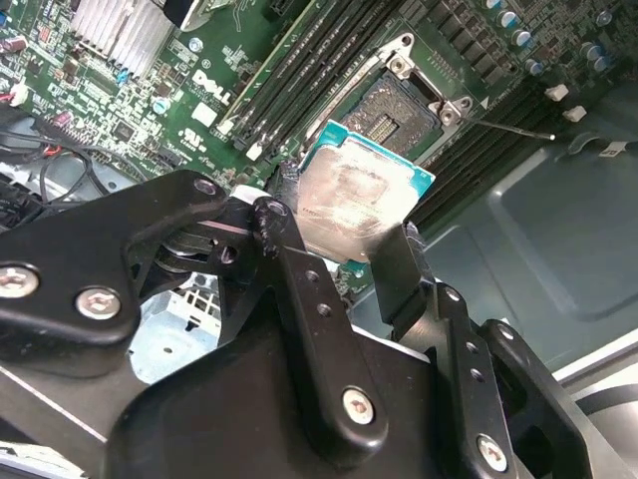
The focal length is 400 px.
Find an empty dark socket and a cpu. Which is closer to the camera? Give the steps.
Empty dark socket: at (399, 111), depth: about 25.2 cm
Cpu: at (355, 199), depth: about 14.1 cm
Comparison: 14.1 < 25.2
Answer: cpu
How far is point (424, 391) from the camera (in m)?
0.08
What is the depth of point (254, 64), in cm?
23.9
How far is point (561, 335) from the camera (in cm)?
18.5
